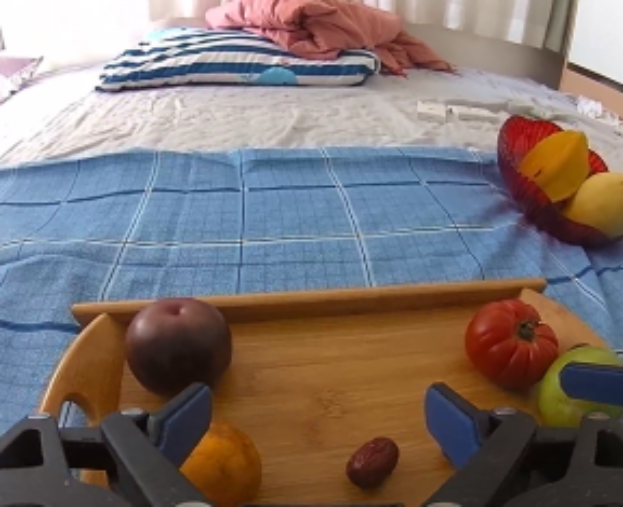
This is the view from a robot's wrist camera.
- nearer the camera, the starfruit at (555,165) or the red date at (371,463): red date
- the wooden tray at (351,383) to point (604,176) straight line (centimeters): 39.9
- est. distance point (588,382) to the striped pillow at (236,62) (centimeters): 97.3
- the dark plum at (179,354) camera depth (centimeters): 22.1
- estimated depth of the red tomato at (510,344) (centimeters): 24.3
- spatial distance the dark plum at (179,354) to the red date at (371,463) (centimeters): 11.7
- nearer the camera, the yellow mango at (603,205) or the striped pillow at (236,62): yellow mango
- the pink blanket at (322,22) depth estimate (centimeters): 93.2
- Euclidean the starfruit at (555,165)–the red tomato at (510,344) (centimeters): 32.3
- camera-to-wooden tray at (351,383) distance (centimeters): 25.6
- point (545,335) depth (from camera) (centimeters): 24.7
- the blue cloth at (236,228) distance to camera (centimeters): 40.0
